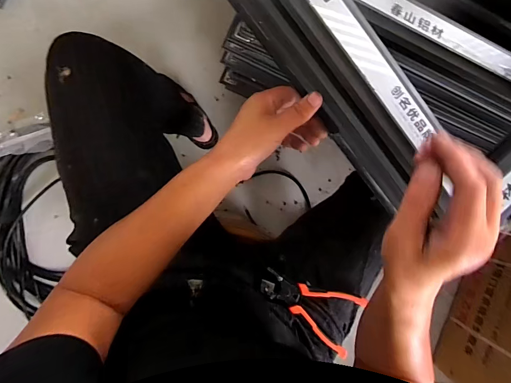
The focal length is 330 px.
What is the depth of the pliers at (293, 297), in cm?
50.7
